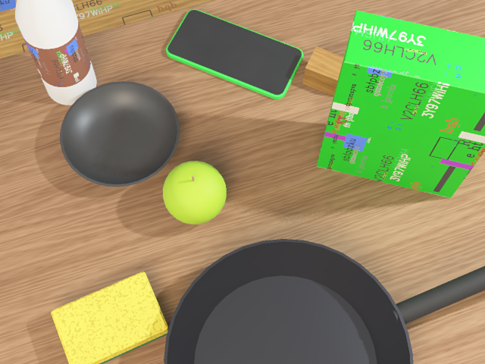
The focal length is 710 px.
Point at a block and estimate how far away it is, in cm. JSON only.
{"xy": [323, 70], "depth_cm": 83.0}
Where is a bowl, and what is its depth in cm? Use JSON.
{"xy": [120, 133], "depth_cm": 82.5}
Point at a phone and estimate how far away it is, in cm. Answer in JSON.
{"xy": [235, 54], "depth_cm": 86.8}
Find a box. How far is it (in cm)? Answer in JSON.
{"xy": [408, 105], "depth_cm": 65.8}
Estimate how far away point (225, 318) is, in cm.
73.8
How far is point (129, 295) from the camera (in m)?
0.73
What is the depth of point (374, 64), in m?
0.62
